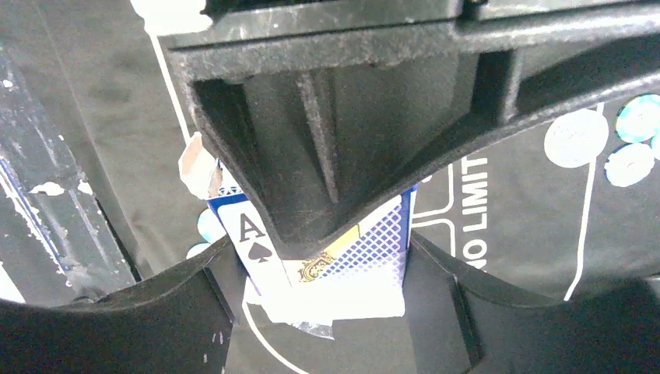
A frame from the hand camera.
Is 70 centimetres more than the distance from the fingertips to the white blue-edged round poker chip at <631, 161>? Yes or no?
Yes

